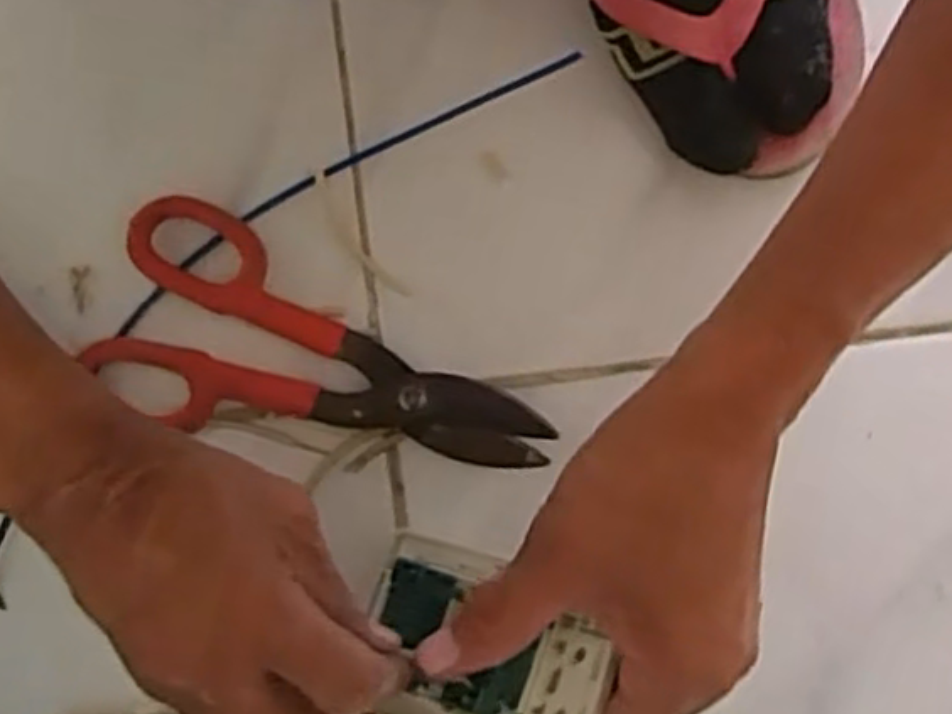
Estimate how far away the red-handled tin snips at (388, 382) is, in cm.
44.1
